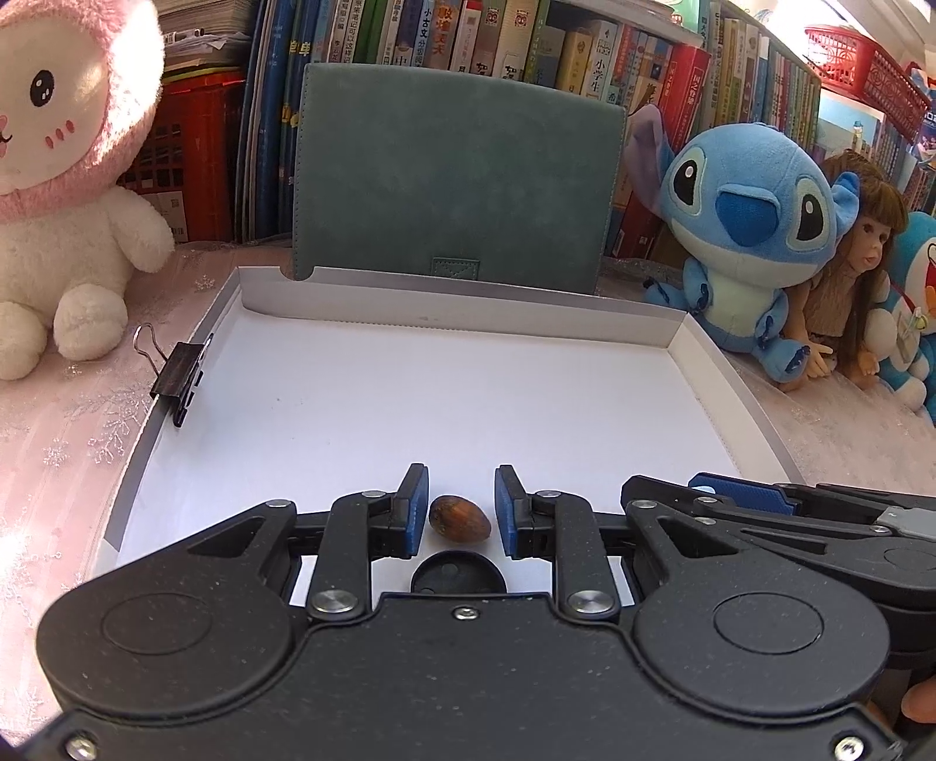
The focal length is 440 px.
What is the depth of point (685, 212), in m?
0.28
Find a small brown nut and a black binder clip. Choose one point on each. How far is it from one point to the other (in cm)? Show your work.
Small brown nut: at (460, 520), depth ≈ 15.3 cm
Black binder clip: at (177, 379), depth ≈ 15.1 cm
Offset in the image plane ≈ 12.6 cm
Depth offset = 15.3 - 15.1 = 0.2 cm
Straight-line distance = √(offset in the image plane² + depth offset²) = √(12.6² + 0.2²) = 12.6 cm
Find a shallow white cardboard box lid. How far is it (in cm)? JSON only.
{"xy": [469, 312], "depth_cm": 26.0}
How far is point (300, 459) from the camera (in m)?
0.17
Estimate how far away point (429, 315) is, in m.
0.26
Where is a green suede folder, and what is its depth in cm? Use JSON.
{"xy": [457, 174], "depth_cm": 25.3}
